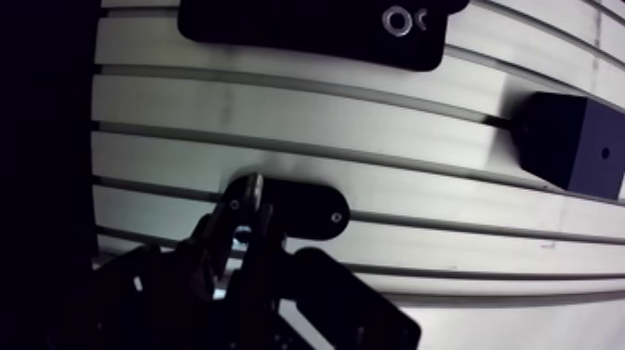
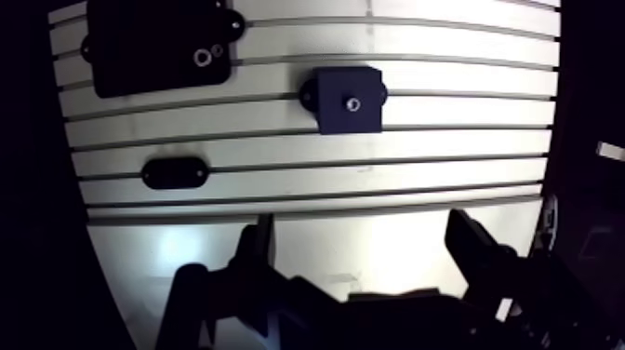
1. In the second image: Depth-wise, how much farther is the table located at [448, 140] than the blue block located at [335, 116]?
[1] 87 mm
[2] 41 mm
[1] 87 mm
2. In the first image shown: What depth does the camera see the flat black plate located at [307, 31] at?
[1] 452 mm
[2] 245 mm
[2] 245 mm
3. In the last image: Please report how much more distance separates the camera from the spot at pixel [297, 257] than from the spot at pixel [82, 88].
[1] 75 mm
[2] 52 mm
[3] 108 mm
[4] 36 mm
[3] 108 mm
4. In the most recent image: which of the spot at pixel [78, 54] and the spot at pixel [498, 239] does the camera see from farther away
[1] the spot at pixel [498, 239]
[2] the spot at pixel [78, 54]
[1] the spot at pixel [498, 239]
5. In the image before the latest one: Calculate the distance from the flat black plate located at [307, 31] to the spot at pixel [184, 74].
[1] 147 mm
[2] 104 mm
[2] 104 mm
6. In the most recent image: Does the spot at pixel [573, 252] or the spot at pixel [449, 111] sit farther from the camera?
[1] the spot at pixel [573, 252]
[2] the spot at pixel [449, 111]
[1] the spot at pixel [573, 252]
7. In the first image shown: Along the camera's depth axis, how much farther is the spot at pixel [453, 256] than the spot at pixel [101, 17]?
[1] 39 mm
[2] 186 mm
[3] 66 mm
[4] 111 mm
[3] 66 mm
